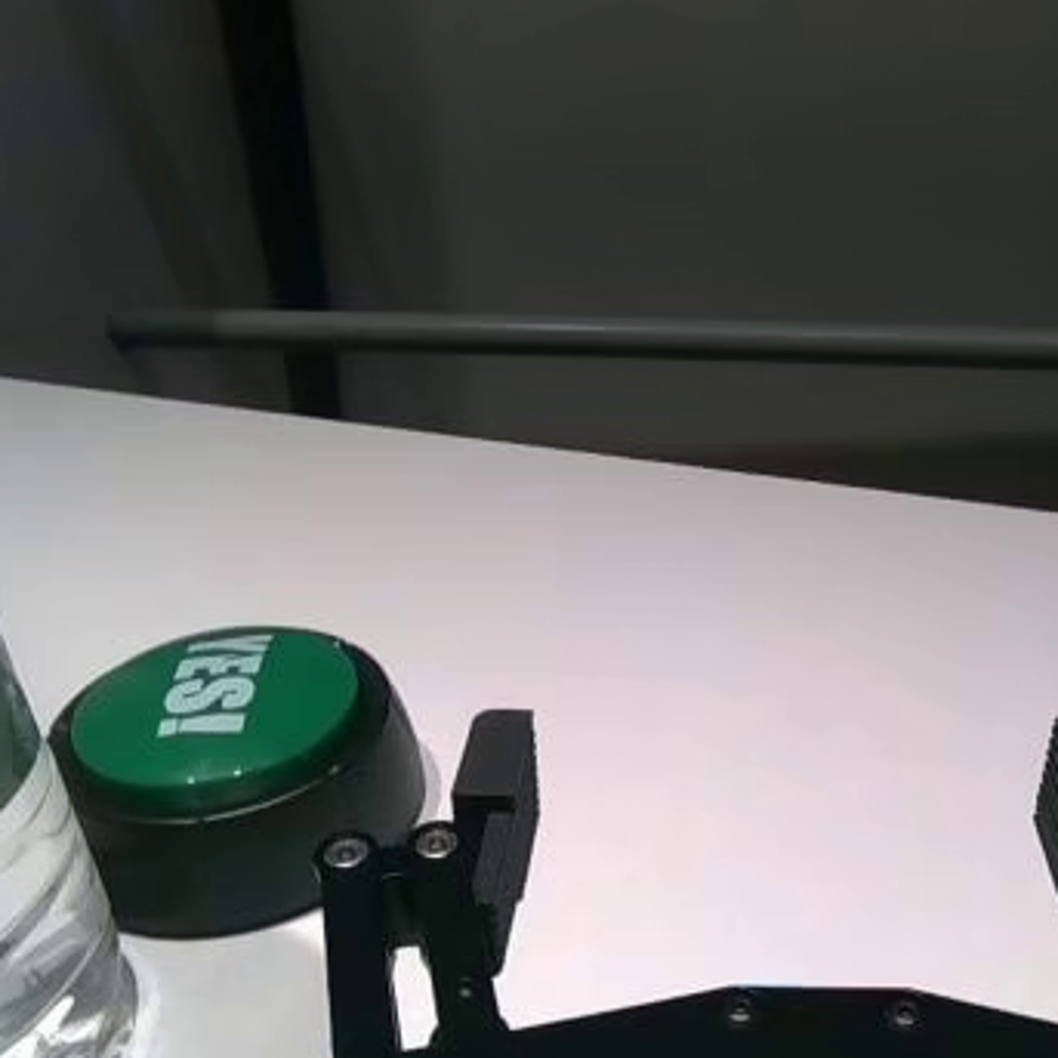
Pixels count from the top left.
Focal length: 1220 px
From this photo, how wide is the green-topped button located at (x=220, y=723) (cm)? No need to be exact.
The green-topped button located at (x=220, y=723): about 6cm.

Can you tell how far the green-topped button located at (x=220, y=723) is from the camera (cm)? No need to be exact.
Roughly 25cm.

